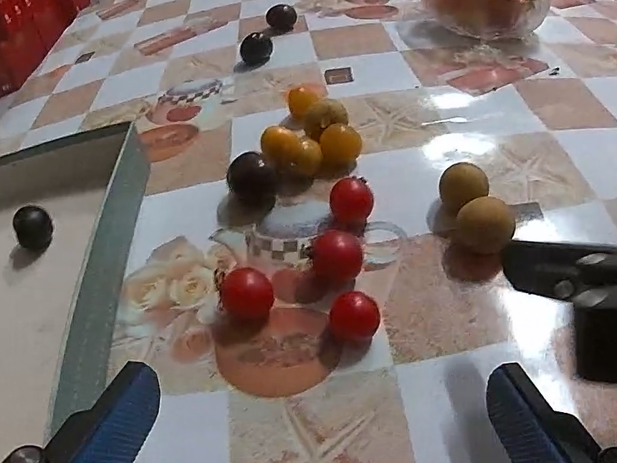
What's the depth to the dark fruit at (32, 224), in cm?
About 20.8 cm from the camera.
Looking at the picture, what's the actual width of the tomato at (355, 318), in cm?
Around 2.0 cm across.
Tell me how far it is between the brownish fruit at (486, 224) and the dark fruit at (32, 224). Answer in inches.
roughly 9.2 in
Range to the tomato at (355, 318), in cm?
The camera is 16.5 cm from the tomato at (355, 318).
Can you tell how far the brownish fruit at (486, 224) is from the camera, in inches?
Close to 7.1 in.
